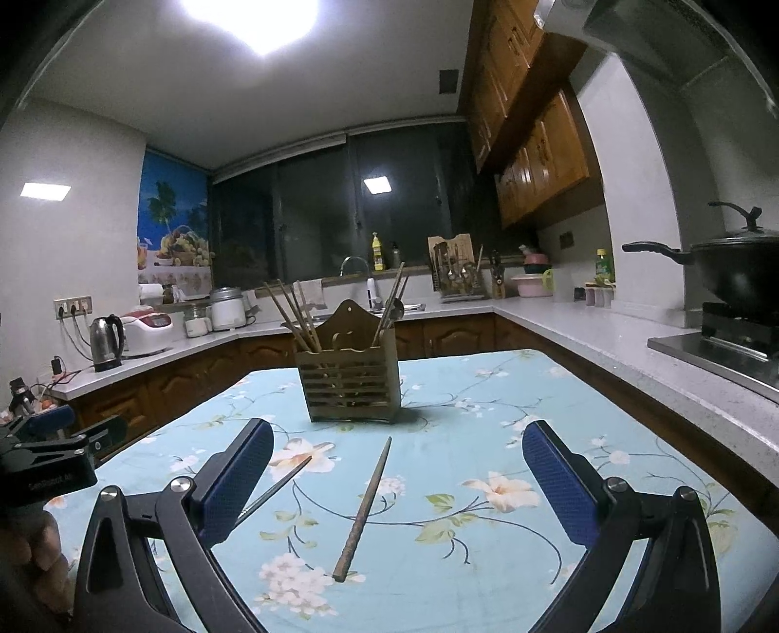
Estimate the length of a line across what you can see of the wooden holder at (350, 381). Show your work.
Real size: about 18.9 cm
Edges: (343, 302), (350, 419)
Apparent size = sqrt((350 - 343)^2 + (419 - 302)^2) = 117 px
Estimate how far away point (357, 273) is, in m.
2.009
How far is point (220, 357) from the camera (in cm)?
143.3
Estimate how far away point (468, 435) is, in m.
0.363
